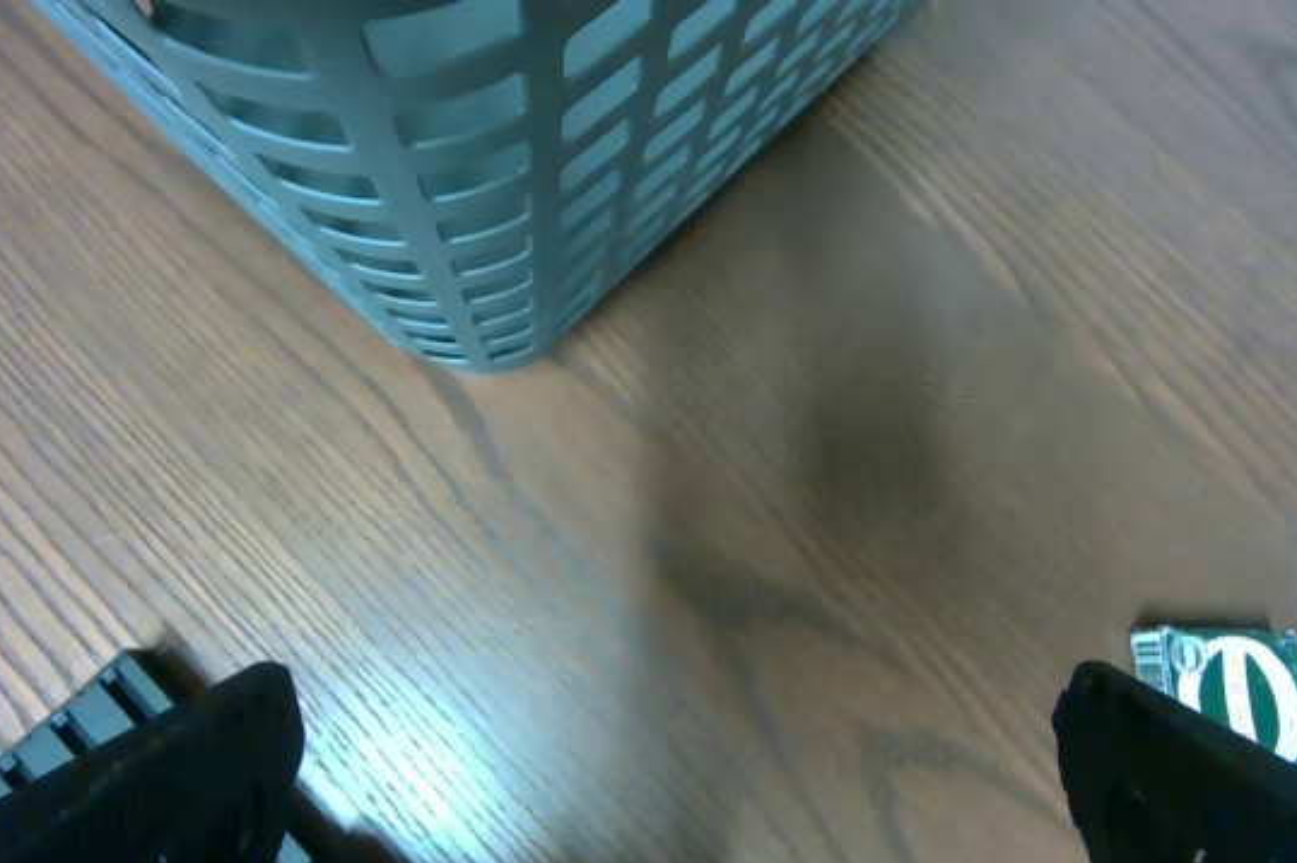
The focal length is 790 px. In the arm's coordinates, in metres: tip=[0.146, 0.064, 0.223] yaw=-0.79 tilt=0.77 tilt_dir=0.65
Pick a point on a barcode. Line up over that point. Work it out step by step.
Barcode: at (1146, 642)
Spot straight below the gripper: (592, 691)
Gap right in the picture: about 0.245 m
Gap up in the picture: about 0.022 m
Picture right, in the arm's axes = (cos(yaw), sin(yaw)) = (cos(-0.79), sin(-0.79)) = (0.704, -0.710)
Picture up, in the arm's axes = (-sin(yaw), cos(yaw)) = (0.710, 0.704)
Move = gap right * picture right + gap up * picture up = 0.245 * (0.704, -0.710) + 0.022 * (0.710, 0.704) = (0.188, -0.158) m
Target = tip + move = (0.146, 0.064) + (0.188, -0.158) = (0.334, -0.094) m
Distance to move = sqrt(0.188^2 + (-0.158)^2) = 0.246 m
Already lined up (within 0.02 m)? 0.246 >= 0.02, so no
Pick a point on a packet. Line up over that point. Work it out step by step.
Packet: at (1228, 671)
Spot straight below the gripper: (592, 691)
Gap right in the picture: about 0.266 m
Gap up in the picture: about 0.010 m
Picture right, in the arm's axes = (cos(yaw), sin(yaw)) = (cos(-0.79), sin(-0.79)) = (0.704, -0.710)
Picture up, in the arm's axes = (-sin(yaw), cos(yaw)) = (0.710, 0.704)
Move = gap right * picture right + gap up * picture up = 0.266 * (0.704, -0.710) + 0.010 * (0.710, 0.704) = (0.194, -0.182) m
Target = tip + move = (0.146, 0.064) + (0.194, -0.182) = (0.340, -0.118) m
Distance to move = sqrt(0.194^2 + (-0.182)^2) = 0.266 m
Already lined up (within 0.02 m)? 0.266 >= 0.02, so no
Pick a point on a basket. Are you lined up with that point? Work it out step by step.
Basket: at (466, 145)
Spot straight below the gripper: (592, 691)
Gap right in the picture: about -0.039 m
Gap up in the picture: about 0.112 m
Picture right, in the arm's axes = (cos(yaw), sin(yaw)) = (cos(-0.79), sin(-0.79)) = (0.704, -0.710)
Picture up, in the arm's axes = (-sin(yaw), cos(yaw)) = (0.710, 0.704)
Move = gap right * picture right + gap up * picture up = -0.039 * (0.704, -0.710) + 0.112 * (0.710, 0.704) = (0.052, 0.107) m
Target = tip + move = (0.146, 0.064) + (0.052, 0.107) = (0.198, 0.171) m
Distance to move = sqrt(0.052^2 + 0.107^2) = 0.119 m
Lined up (within 0.02 m)? 0.119 >= 0.02, so no
